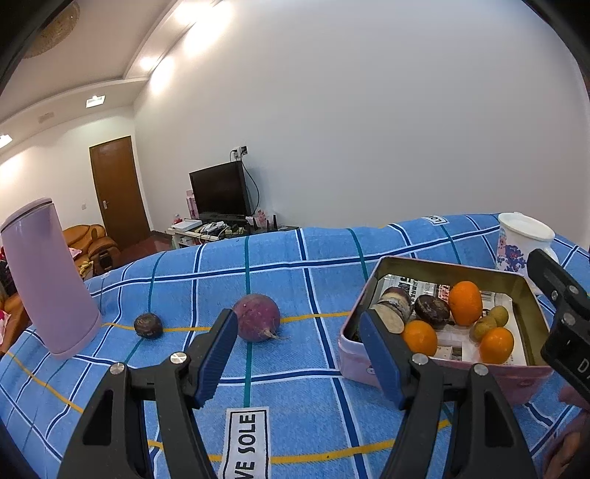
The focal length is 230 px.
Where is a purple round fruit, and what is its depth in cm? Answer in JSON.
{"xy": [257, 311], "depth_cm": 21.3}
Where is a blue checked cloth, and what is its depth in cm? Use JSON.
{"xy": [332, 426], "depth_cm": 12.7}
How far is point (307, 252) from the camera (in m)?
0.310
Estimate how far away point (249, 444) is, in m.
0.120
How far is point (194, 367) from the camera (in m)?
0.069
